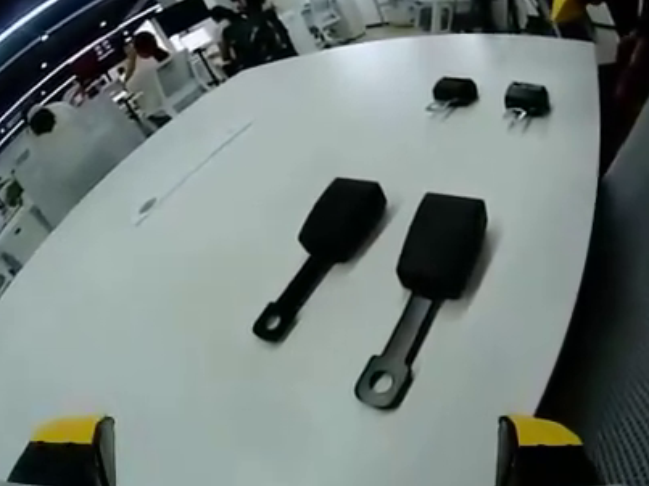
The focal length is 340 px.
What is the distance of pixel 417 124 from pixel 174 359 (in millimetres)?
371

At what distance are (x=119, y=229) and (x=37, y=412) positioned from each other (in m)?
0.36

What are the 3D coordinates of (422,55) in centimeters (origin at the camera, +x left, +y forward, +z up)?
(-19.4, 57.0, 36.3)

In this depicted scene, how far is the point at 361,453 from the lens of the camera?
0.17 m

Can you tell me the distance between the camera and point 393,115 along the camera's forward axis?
0.43 m

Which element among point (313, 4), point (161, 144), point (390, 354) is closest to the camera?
point (390, 354)

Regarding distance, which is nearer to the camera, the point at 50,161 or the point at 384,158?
the point at 384,158

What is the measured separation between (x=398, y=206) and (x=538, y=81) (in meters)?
0.32

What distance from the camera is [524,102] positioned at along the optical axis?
12.74 inches

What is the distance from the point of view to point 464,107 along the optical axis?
0.38m

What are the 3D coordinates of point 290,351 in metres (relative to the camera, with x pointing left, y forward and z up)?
(0.024, 0.237, -0.079)

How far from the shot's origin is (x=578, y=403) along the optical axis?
13.8cm

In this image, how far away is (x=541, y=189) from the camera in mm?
249

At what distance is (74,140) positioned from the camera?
92.9cm

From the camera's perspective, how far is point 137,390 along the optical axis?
26.1 cm

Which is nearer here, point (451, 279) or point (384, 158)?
point (451, 279)

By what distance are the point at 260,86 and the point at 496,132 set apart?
694mm

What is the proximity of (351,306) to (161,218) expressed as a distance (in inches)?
14.75

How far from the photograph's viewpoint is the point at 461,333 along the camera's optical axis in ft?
0.65

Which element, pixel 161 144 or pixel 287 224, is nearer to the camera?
pixel 287 224

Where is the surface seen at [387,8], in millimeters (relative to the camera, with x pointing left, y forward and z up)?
(-929, 3910, 3285)

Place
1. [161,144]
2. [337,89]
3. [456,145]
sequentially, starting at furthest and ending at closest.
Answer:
1. [161,144]
2. [337,89]
3. [456,145]

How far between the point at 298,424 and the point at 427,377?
0.282ft
